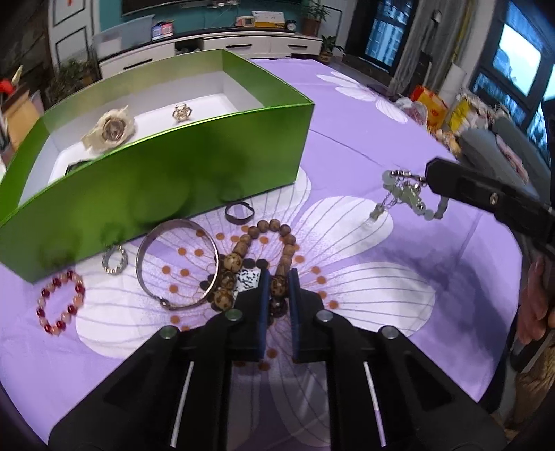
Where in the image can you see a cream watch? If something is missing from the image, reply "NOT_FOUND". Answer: <111, 130>
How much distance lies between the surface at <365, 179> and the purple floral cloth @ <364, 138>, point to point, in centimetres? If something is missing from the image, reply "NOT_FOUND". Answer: about 8.2cm
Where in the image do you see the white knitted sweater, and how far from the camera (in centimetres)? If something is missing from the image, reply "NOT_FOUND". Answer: NOT_FOUND
